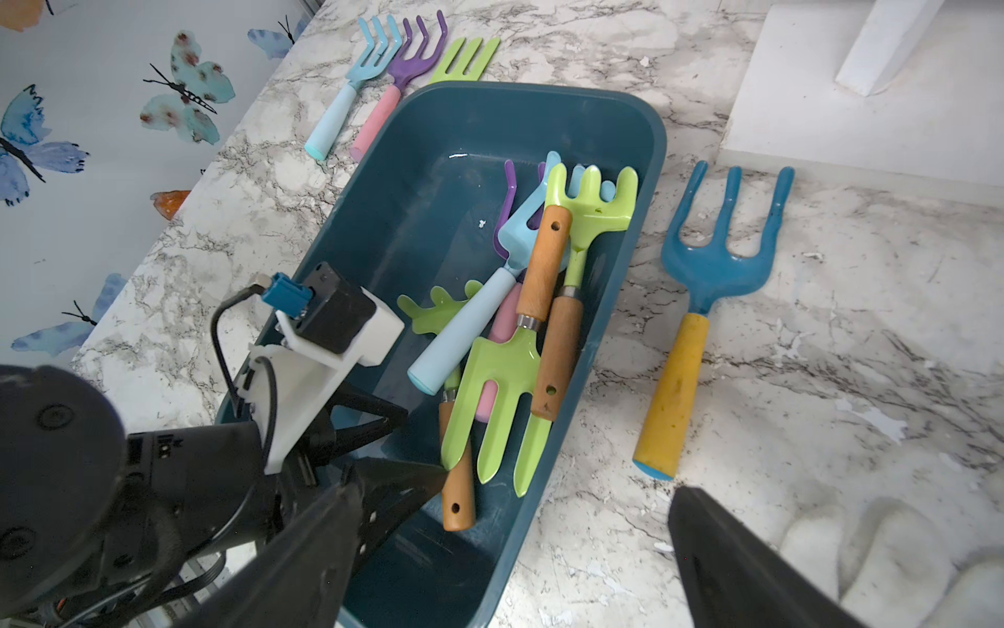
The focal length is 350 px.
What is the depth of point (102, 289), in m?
0.529
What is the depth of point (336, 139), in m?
0.459
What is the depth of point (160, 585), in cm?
13.4
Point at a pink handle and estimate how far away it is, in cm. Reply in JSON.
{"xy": [388, 94], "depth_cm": 43.6}
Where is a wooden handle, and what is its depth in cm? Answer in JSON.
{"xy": [566, 310], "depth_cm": 24.1}
